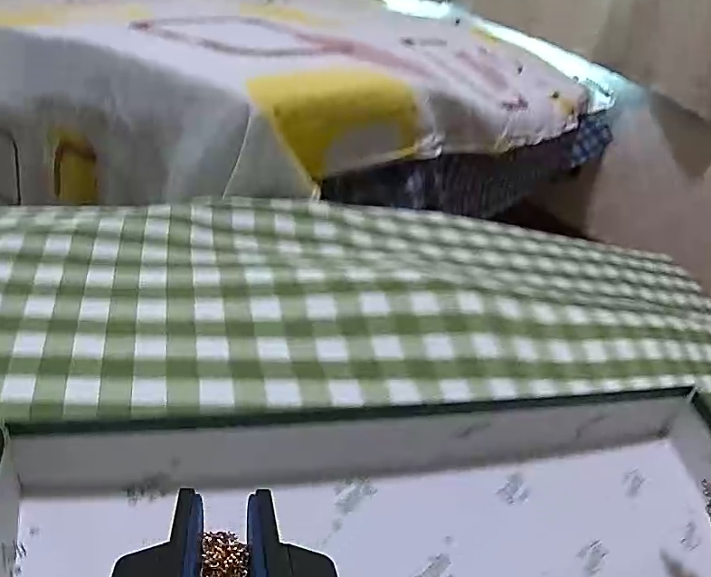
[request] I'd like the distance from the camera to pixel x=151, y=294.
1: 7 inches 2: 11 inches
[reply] 2: 11 inches
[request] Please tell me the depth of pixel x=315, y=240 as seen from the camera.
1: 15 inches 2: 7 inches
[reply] 1: 15 inches
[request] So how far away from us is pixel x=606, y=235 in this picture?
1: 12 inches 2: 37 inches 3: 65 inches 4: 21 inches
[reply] 3: 65 inches
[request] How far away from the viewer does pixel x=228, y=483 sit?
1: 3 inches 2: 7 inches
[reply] 2: 7 inches
